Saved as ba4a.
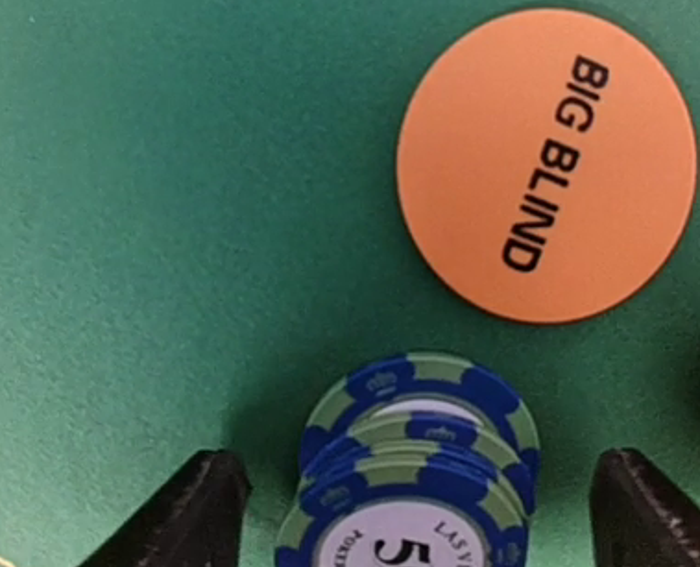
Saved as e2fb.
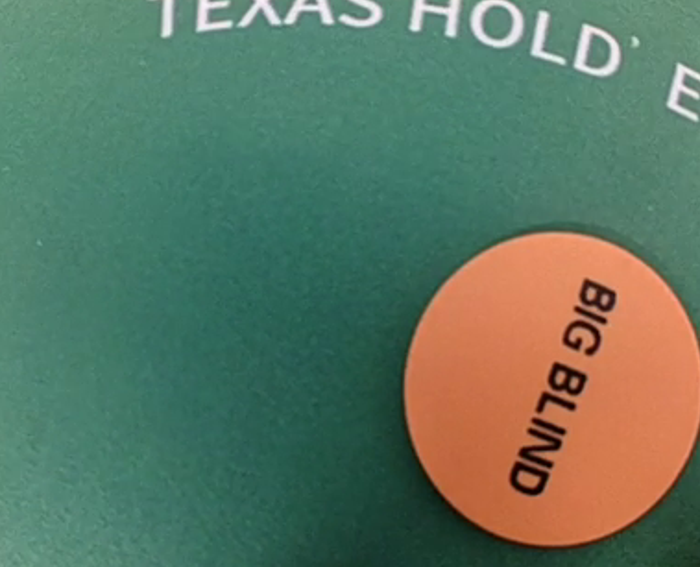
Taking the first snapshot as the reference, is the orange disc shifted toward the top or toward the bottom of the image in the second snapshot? Toward the bottom.
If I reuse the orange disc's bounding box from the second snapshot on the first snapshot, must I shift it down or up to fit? Up.
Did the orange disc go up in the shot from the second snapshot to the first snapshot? Yes.
